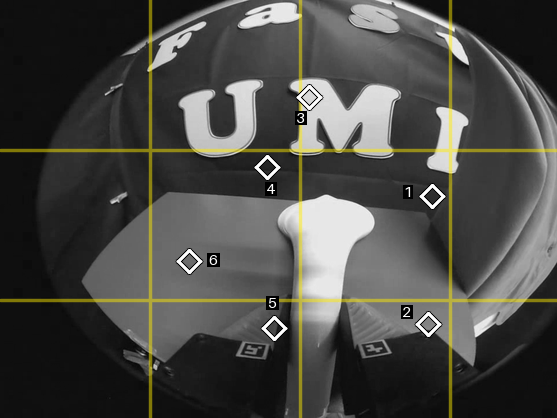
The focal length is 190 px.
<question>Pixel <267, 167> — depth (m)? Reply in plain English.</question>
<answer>The camera is 0.634 m from pixel <267, 167>.</answer>
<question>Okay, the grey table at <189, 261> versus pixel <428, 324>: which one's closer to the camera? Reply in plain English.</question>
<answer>Pixel <428, 324> sits closer.</answer>
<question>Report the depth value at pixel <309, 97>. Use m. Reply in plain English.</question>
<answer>Around 0.473 m.</answer>
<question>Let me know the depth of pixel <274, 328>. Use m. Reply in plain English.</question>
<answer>It's 0.089 m away.</answer>
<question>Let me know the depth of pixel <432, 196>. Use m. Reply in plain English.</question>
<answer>Somewhere near 0.563 m.</answer>
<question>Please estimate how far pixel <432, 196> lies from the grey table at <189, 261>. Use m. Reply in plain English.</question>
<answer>roughly 0.801 m</answer>
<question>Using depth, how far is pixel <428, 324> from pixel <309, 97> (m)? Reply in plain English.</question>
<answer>I'd say 0.634 m.</answer>
